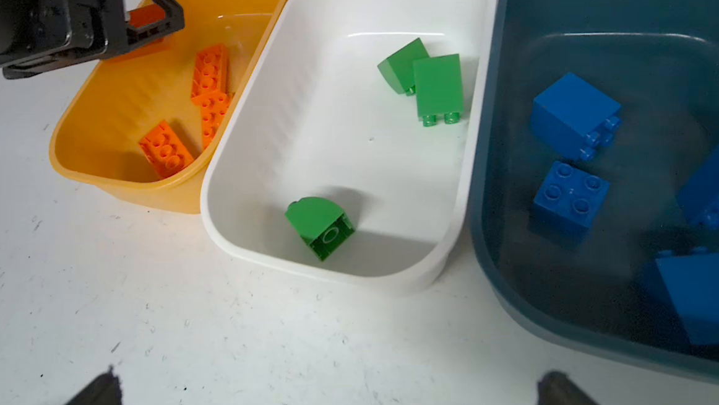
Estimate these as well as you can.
Is the Euclidean distance from the gripper fingertips to the teal container located at (x=510, y=112) greater than 200 mm?
A: No
B: Yes
Answer: B: Yes
Pretend the robot grabs the white container located at (x=253, y=186) and brings it to the teal container located at (x=510, y=112). Does the gripper carry it left or right in the frame?
A: right
B: left
Answer: A: right
Quick one: in the image, is the teal container located at (x=510, y=112) down or up from the white container located at (x=253, y=186)?
A: up
B: down
Answer: A: up
